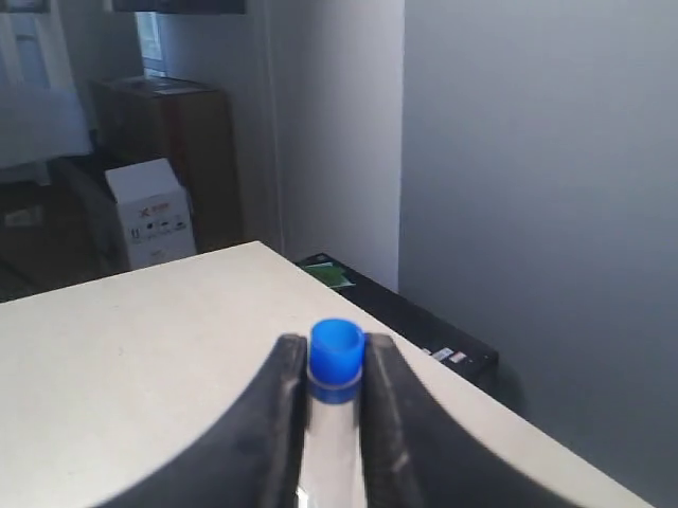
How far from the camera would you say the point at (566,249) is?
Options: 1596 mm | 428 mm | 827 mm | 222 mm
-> 827 mm
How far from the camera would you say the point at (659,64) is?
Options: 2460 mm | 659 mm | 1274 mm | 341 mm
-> 659 mm
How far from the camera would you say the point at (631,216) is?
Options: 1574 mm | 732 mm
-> 732 mm
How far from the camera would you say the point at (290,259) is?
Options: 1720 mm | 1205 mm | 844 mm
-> 1720 mm
